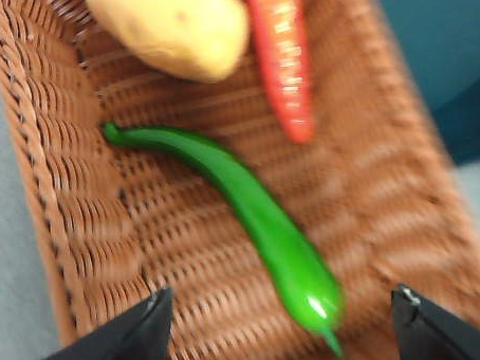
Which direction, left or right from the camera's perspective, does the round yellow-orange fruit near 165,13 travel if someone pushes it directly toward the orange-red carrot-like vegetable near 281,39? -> right
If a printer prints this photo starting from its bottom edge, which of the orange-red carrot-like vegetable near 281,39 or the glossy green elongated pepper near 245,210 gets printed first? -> the glossy green elongated pepper
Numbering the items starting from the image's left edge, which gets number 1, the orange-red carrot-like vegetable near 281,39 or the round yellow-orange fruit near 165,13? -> the round yellow-orange fruit
